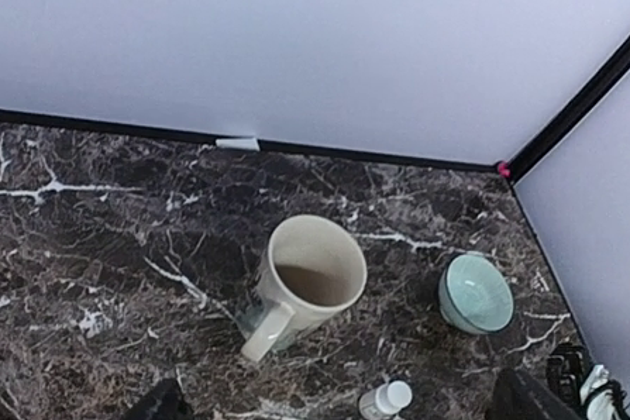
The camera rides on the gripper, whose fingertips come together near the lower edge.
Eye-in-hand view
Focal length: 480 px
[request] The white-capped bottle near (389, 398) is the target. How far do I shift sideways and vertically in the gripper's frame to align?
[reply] Right 50 millimeters / down 310 millimeters
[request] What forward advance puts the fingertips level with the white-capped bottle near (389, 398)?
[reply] 228 millimeters
